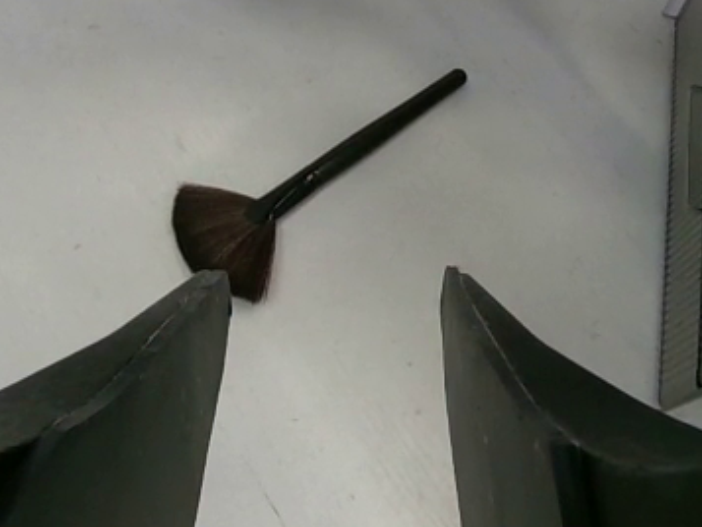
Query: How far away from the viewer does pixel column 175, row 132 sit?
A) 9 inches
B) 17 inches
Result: B) 17 inches
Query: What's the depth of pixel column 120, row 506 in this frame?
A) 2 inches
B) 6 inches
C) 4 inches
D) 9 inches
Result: C) 4 inches
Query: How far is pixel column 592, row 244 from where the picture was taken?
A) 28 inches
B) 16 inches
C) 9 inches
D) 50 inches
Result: B) 16 inches
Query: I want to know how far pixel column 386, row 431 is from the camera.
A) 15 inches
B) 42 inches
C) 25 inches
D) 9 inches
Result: A) 15 inches
